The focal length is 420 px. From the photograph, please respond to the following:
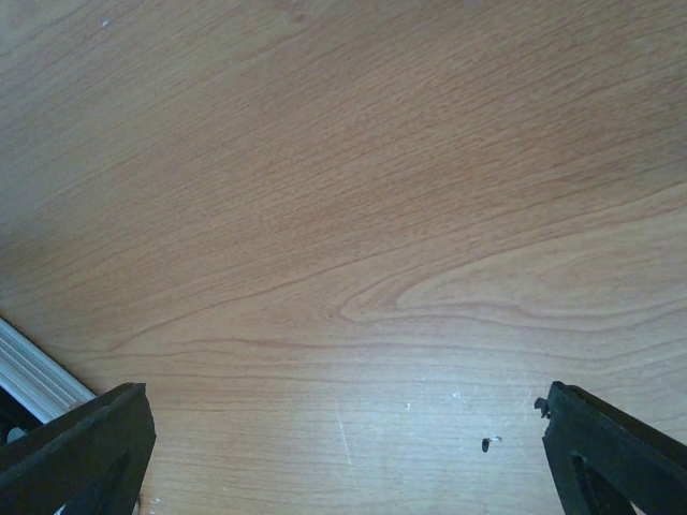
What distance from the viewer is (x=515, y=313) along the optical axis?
155 mm

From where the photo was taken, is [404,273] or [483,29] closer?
[483,29]

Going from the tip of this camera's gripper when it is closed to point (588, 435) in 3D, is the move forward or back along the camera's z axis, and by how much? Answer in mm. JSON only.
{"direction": "back", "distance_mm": 19}

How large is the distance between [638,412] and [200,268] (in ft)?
0.638

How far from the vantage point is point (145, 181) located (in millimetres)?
213

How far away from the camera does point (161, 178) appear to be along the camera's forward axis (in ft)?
0.683

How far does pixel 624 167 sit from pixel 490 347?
0.077 m

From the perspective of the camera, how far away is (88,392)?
0.276 meters

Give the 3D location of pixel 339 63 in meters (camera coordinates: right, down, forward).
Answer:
(-0.002, -0.073, 0.158)

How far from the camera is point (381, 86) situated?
154 millimetres

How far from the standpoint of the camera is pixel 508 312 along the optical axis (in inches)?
6.12

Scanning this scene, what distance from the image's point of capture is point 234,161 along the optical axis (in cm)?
18.8

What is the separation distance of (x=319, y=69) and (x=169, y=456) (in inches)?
9.69

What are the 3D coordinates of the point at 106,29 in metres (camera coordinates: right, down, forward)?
(-0.114, -0.109, 0.199)

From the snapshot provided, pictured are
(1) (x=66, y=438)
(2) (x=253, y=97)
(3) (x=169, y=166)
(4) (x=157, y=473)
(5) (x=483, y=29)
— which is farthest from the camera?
(4) (x=157, y=473)

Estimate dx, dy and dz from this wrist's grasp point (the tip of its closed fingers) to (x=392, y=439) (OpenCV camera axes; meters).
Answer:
(0.021, 0.050, 0.096)

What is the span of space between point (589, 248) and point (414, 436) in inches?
4.23

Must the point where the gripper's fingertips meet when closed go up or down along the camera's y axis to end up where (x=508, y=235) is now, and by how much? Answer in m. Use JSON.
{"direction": "up", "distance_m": 0.041}

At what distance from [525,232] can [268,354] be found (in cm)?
13.1

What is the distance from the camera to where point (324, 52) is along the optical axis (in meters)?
0.159

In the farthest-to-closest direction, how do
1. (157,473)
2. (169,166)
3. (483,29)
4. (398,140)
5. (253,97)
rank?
(157,473) > (169,166) > (253,97) > (398,140) > (483,29)

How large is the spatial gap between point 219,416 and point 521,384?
162mm

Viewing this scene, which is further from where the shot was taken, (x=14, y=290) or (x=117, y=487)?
(x=14, y=290)

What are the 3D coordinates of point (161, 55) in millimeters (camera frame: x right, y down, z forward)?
(-83, -92, 190)

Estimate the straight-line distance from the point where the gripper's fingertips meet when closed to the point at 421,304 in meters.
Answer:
0.081

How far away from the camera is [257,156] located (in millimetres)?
183

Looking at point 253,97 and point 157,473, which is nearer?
point 253,97
